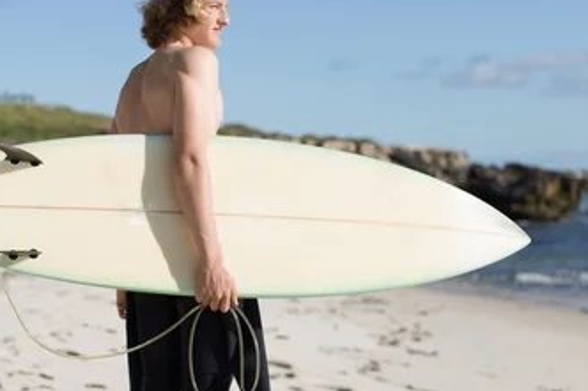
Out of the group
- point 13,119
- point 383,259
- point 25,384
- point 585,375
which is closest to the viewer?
point 383,259

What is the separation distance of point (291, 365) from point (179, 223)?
3672mm

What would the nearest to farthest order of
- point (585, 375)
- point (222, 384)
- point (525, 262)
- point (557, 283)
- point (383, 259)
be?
1. point (222, 384)
2. point (383, 259)
3. point (585, 375)
4. point (557, 283)
5. point (525, 262)

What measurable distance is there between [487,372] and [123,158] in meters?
4.81

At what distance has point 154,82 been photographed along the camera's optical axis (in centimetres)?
251

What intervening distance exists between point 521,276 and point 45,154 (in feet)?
43.1

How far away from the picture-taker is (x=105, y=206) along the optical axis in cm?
275

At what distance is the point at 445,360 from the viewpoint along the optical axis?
7315mm

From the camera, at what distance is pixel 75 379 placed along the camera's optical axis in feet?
16.3

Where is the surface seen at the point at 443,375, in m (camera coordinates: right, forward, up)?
(1.02, 6.63, -1.23)

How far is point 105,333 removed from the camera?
666 cm

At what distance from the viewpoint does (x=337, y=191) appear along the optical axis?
10.1ft

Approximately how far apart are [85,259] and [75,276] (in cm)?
6

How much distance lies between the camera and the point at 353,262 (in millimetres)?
3006

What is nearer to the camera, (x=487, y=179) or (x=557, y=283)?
(x=557, y=283)

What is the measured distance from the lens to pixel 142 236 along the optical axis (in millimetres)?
2604

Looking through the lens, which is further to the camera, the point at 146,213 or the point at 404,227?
the point at 404,227

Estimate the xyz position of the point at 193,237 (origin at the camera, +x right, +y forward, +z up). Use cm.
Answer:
(-25, 247, -11)

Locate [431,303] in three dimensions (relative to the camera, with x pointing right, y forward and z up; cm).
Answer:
(160, 1146, -126)

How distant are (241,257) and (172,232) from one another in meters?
0.25

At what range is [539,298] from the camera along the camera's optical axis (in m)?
12.4

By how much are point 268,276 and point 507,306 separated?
8.98 metres

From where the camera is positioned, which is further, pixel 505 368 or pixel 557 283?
pixel 557 283
